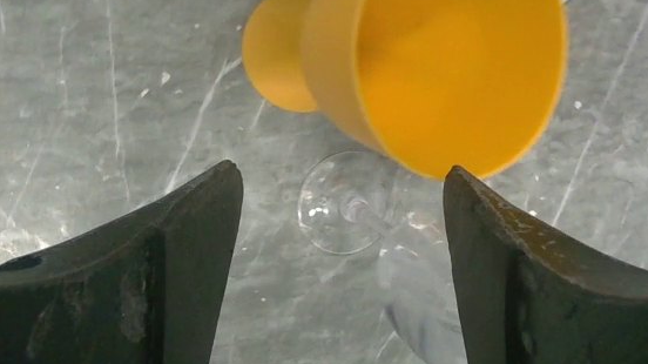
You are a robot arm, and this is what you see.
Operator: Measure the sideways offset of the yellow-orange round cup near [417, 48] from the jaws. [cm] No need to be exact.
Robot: About 3 cm right, I think.
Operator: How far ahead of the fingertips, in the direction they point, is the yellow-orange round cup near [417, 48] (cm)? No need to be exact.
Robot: The yellow-orange round cup near [417, 48] is 8 cm ahead.
